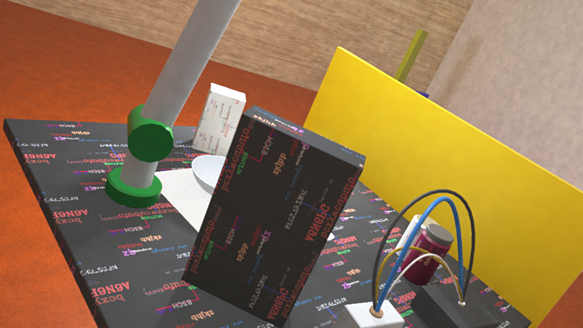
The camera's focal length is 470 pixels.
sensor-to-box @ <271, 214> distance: 73.7 cm
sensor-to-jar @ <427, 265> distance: 106.7 cm
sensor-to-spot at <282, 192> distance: 72.1 cm
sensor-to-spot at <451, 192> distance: 88.8 cm
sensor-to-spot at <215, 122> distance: 123.9 cm
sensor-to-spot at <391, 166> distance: 145.6 cm
